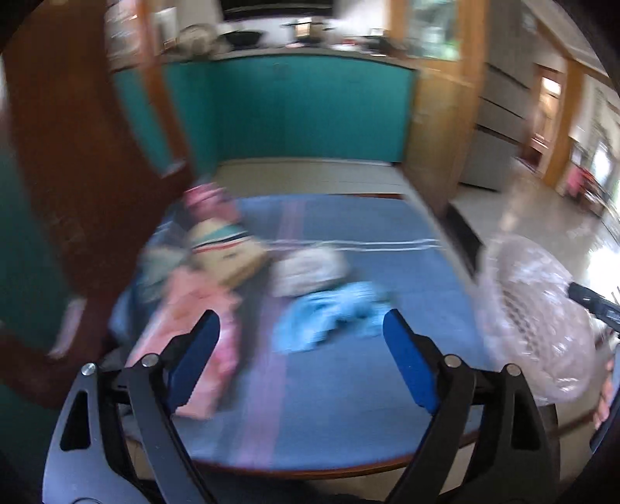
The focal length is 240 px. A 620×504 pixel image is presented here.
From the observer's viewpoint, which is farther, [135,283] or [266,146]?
[266,146]

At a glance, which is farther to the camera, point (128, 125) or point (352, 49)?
point (352, 49)

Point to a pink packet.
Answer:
(194, 322)

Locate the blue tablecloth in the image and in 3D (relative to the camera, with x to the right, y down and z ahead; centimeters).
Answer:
(349, 407), at (4.2, 13.5, 16.8)

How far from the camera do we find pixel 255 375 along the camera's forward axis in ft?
0.635

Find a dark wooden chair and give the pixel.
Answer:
(78, 175)

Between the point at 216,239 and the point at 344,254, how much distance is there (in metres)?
0.163

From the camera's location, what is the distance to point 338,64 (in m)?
1.102

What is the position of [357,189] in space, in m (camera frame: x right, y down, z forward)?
(0.333, -0.353, 1.338)

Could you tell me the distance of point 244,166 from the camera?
1.526m

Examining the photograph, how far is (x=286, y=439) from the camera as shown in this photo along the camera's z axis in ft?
0.485

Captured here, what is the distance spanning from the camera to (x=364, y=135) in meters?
1.433

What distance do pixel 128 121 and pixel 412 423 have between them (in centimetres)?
43.5

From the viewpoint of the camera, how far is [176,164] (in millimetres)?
324

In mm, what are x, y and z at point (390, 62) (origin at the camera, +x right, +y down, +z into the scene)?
(564, -1172, 1063)

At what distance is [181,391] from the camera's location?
6.4 centimetres

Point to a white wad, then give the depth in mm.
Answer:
[310, 268], 239 mm

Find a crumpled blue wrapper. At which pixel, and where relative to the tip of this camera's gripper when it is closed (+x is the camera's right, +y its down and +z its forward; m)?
(329, 316), offset (0.028, 0.027, 0.084)

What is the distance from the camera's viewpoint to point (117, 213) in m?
0.197

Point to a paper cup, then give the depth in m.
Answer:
(225, 252), 0.270 m

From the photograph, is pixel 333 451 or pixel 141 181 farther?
pixel 141 181

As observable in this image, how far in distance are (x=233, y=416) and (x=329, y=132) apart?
62.25 inches

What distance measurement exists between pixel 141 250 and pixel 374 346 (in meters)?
0.273
